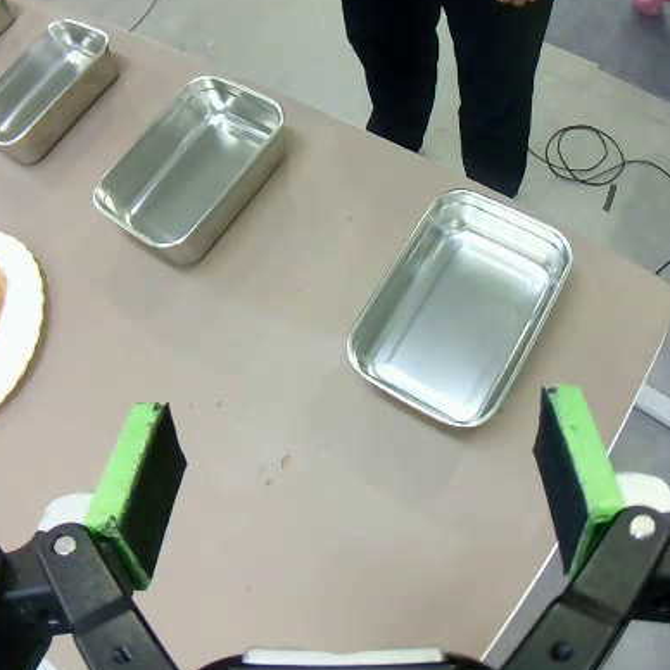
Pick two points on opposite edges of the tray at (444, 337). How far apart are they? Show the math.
Actual span ≈ 13.3 cm
Opposite edges: (390, 268), (532, 344)
Apparent span = sqrt((532 - 390)^2 + (344 - 268)^2) = 161 px
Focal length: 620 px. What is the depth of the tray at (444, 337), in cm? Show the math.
Depth = focal length * actual span / apparent span = 620 * 13.3 / 161 = 51.2 cm
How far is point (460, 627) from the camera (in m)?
0.42
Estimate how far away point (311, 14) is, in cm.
201.3
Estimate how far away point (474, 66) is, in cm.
109.3
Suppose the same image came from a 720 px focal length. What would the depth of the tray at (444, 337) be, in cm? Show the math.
Depth = focal length * actual span / apparent span = 720 * 13.3 / 161 = 59.5 cm
